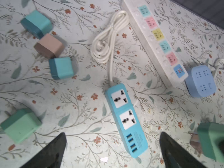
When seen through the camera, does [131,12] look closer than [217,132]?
No

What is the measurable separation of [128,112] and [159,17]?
1.158 feet

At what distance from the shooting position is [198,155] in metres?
0.291

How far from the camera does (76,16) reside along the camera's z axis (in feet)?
0.880

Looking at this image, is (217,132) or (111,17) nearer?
(217,132)

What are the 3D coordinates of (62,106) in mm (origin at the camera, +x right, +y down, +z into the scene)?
(-114, 49, 218)

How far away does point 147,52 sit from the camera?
0.990ft

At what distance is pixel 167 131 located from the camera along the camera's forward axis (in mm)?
278

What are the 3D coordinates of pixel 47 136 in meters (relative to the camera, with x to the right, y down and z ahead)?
(-0.136, 0.105, 0.201)

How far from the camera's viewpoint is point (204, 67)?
1.072ft

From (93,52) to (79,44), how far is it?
0.056m

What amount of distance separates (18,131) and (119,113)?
0.627ft

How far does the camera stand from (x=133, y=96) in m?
0.270

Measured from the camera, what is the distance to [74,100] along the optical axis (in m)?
0.227

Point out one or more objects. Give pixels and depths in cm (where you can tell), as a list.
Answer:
- strip (124, 116): 22.2 cm
- coiled white cable (107, 46)

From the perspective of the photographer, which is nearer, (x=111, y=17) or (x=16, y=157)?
(x=16, y=157)

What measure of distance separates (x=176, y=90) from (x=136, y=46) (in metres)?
0.191

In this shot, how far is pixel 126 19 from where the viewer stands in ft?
0.924
